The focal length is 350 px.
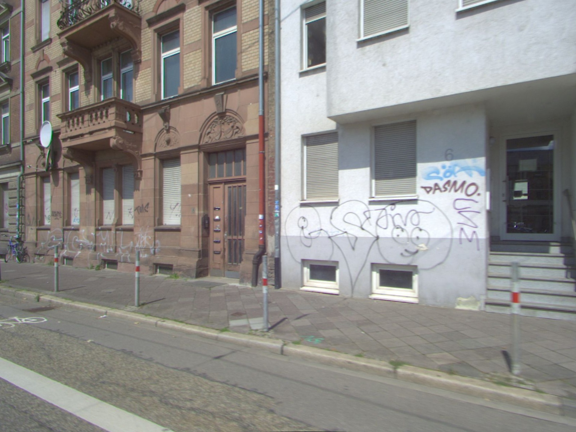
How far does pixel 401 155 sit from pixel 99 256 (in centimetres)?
1035

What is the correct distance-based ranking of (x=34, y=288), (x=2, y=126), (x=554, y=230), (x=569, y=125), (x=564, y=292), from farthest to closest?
(x=2, y=126) > (x=34, y=288) > (x=554, y=230) > (x=569, y=125) > (x=564, y=292)

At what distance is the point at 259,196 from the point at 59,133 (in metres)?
9.91

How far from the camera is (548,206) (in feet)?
31.0

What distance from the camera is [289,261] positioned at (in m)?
7.99

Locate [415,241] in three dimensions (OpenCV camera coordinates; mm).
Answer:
(2373, 450, 6417)

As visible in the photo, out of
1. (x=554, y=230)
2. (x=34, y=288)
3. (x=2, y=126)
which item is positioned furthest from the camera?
(x=2, y=126)

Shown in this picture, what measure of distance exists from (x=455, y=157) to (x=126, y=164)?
10.1 m

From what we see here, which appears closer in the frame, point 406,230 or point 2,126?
point 406,230

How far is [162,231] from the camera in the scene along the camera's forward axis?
416 inches

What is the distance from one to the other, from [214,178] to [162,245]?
2610 mm

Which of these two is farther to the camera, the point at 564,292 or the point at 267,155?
the point at 267,155

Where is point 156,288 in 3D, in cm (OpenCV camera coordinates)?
(-308, 163, 843)

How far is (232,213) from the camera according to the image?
11.2 metres

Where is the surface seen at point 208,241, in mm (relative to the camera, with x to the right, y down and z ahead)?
(-2180, 659, 9824)

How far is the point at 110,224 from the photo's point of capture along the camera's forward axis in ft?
40.7

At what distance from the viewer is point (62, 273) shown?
11217 mm

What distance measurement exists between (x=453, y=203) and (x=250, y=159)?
4.76 meters

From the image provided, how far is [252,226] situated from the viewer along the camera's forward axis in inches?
339

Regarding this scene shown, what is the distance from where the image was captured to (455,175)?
19.9 feet

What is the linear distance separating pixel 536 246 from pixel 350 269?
3501 mm

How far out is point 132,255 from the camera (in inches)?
439

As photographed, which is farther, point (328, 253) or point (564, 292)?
point (328, 253)
